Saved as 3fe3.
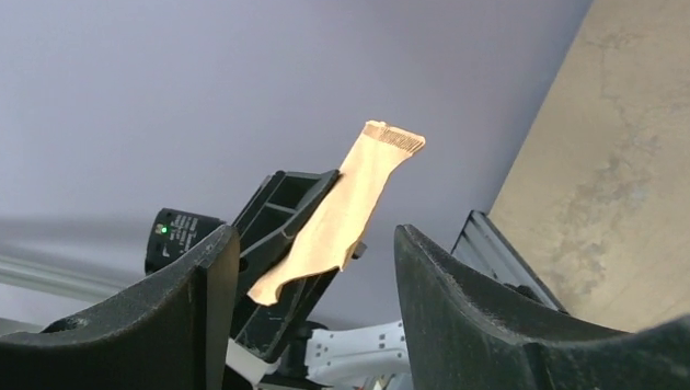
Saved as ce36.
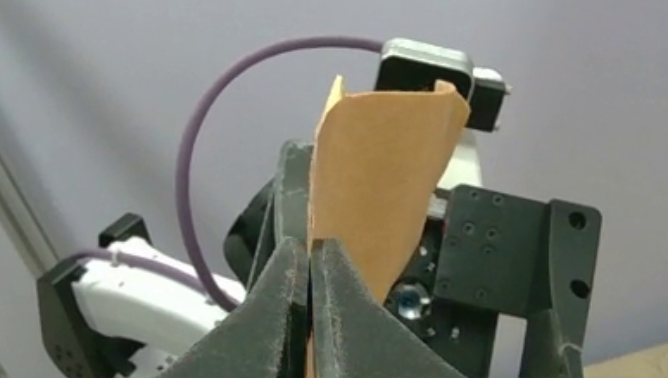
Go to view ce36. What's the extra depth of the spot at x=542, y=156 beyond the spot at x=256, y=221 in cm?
40.3 cm
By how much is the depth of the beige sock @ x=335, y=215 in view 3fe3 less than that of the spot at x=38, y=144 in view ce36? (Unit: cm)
59.5 cm
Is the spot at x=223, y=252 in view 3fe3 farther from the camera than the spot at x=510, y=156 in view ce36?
No
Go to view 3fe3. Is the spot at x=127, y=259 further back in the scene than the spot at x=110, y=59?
Yes
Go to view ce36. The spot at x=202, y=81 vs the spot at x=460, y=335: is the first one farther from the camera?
Yes
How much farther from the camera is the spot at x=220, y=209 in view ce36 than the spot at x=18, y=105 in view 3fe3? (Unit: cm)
17.8 cm
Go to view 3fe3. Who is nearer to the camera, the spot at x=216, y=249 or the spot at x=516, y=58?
The spot at x=216, y=249
